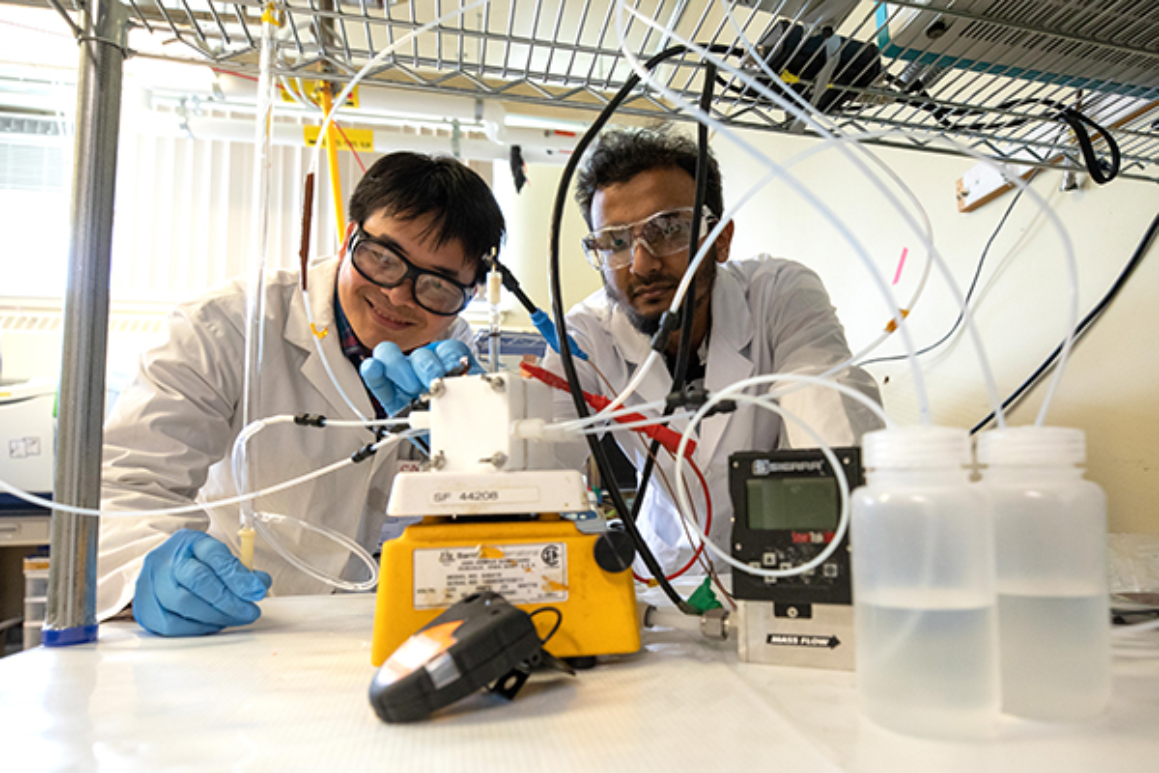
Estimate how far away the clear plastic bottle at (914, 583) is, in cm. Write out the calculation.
Endpoints: (916, 426), (930, 735)
True size ≈ 20.3 cm
Size in the image = sqrt((930 - 916)^2 + (735 - 426)^2) = 309 px
Focal length ≈ 690 px
Distance = focal length * true size / size in the image = 690 * 20.3 / 309 = 45.3 cm
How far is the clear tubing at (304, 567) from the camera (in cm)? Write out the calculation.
Endpoints: (252, 516), (378, 580)
True size ≈ 23.3 cm
Size in the image = sqrt((378 - 252)^2 + (580 - 516)^2) = 141 px
Distance = focal length * true size / size in the image = 690 * 23.3 / 141 = 114.0 cm
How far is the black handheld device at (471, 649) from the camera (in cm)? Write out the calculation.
Endpoints: (374, 676), (556, 630)
True size ≈ 13.8 cm
Size in the image = sqrt((556 - 374)^2 + (676 - 630)^2) = 188 px
Distance = focal length * true size / size in the image = 690 * 13.8 / 188 = 50.6 cm
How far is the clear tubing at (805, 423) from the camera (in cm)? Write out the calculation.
Endpoints: (689, 529), (864, 371)
True size ≈ 19.7 cm
Size in the image = sqrt((864 - 689)^2 + (529 - 371)^2) = 236 px
Distance = focal length * true size / size in the image = 690 * 19.7 / 236 = 57.6 cm
